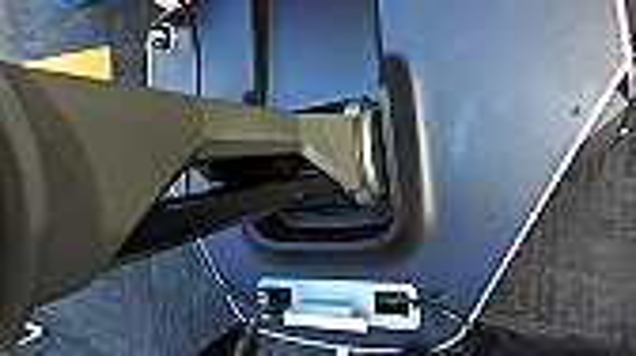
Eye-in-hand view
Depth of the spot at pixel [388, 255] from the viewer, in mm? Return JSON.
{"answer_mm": 413}
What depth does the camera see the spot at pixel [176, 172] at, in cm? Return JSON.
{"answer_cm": 15.7}
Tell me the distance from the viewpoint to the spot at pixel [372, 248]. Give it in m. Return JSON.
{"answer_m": 0.421}
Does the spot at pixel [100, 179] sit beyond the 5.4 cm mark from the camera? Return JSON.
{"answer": true}
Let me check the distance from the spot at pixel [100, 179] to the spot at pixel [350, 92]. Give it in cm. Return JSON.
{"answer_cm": 38.6}
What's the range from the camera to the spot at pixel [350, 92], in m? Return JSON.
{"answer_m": 0.463}
